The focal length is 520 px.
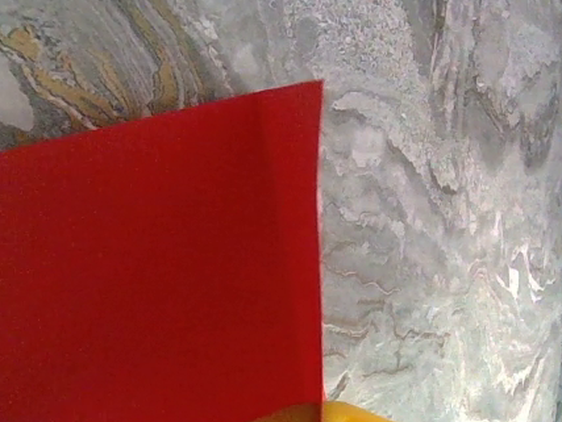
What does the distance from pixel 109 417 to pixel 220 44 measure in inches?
3.60

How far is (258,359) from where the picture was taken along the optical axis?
145 millimetres

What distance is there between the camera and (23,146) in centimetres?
9.6

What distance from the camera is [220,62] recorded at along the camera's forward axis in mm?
133

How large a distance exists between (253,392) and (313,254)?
0.05 metres

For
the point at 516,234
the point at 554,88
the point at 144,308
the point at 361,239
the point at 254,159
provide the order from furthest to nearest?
1. the point at 554,88
2. the point at 516,234
3. the point at 361,239
4. the point at 254,159
5. the point at 144,308

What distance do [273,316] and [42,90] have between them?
8.4 cm

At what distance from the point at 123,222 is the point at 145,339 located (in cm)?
2.7

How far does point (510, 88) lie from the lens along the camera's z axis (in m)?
0.32

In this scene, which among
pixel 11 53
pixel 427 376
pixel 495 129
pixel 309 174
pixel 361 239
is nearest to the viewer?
pixel 11 53

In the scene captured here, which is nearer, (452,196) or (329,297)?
(329,297)

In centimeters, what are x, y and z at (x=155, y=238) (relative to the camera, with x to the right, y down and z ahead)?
(-2.8, 0.6, 11.7)

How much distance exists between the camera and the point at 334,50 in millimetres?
171

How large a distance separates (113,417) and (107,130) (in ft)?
0.20

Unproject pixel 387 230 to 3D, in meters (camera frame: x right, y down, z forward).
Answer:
(0.043, 0.008, 0.208)

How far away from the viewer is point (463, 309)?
0.29 m

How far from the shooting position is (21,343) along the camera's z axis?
0.10 m

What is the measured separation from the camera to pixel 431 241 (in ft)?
0.80

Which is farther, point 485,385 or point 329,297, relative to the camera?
point 485,385

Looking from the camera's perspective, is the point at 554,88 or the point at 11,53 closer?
the point at 11,53

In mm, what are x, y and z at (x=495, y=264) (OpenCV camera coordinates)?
(139, 35, 326)

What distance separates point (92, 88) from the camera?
0.11m

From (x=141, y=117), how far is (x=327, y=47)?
7.6 centimetres
